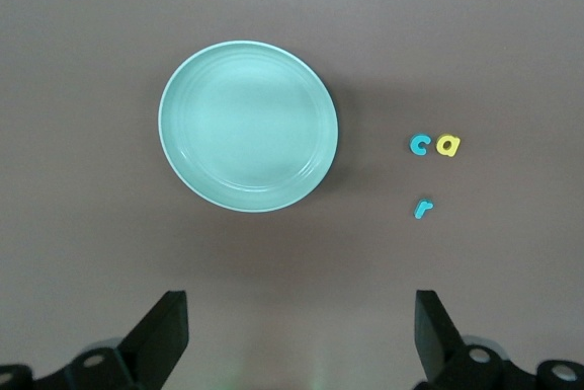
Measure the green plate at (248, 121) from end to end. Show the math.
Actual size ≈ 19.6 cm
Endpoints: (184, 62), (311, 190)
Size in the image = √((311 - 184)² + (190 - 62)²) = 180 px
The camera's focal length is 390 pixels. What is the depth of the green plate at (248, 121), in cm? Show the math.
Depth = focal length · actual size / size in the image = 390 · 19.6 / 180 = 42.5 cm
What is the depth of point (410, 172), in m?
0.478
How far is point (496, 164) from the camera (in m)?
0.476
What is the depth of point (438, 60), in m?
0.433
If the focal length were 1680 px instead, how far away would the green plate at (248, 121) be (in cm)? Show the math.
Depth = focal length · actual size / size in the image = 1680 · 19.6 / 180 = 182.9 cm
